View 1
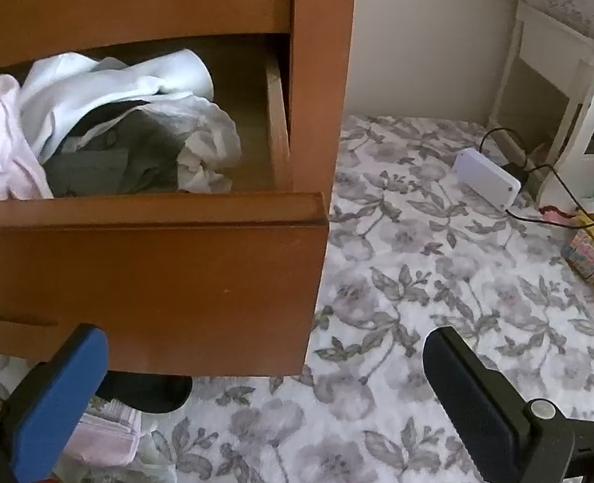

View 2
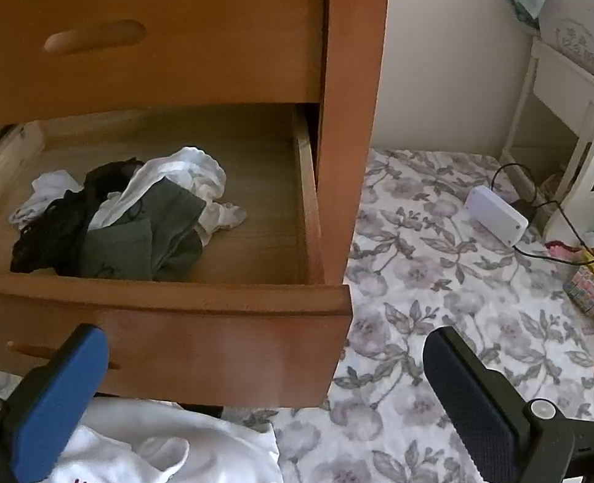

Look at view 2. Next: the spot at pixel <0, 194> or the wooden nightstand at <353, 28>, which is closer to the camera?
the wooden nightstand at <353, 28>
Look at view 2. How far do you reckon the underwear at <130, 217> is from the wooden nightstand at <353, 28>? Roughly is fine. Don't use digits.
two hundred thirty-four millimetres
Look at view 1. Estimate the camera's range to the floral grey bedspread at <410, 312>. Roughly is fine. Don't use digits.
four hundred nineteen millimetres
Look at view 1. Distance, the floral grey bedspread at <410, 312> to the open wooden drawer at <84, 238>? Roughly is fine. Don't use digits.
three hundred sixty-eight millimetres
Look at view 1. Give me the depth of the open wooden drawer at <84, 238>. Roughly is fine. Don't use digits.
one hundred thirty-three millimetres
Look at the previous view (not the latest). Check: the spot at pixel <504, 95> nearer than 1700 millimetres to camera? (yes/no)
yes
